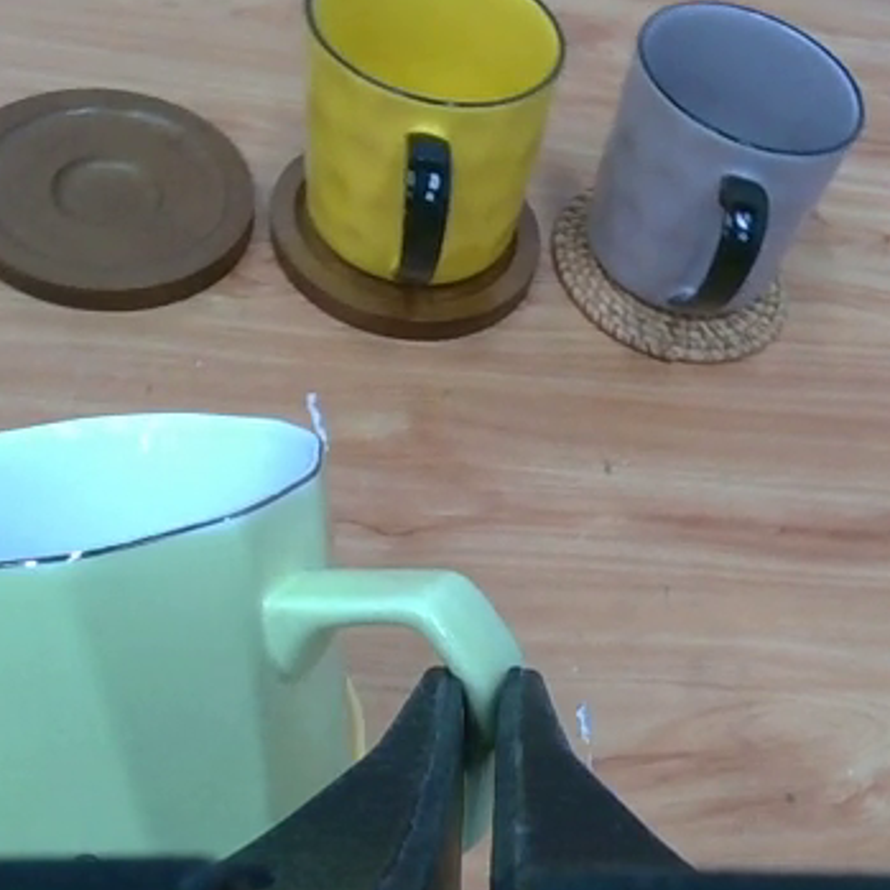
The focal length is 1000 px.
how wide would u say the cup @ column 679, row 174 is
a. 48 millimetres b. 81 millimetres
b
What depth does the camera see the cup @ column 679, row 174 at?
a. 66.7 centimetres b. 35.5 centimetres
b
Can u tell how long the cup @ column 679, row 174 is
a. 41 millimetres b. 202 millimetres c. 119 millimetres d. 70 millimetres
c
